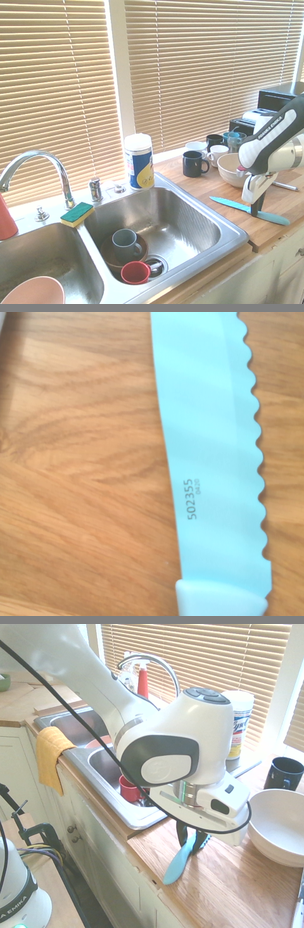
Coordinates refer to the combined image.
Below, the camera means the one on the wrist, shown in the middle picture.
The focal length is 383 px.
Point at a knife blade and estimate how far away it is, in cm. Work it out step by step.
Location: (210, 471)
Edge pixels: (169, 467), (262, 458)
Size in pixels = √((262 - 169)² + (467 - 458)²) = 93 px
Actual size ≈ 3.6 cm
Depth = focal length · actual size / size in pixels = 383 · 3.6 / 93 = 14.8 cm
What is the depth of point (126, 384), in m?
0.15
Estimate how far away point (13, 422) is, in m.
0.15
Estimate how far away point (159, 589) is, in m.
0.15
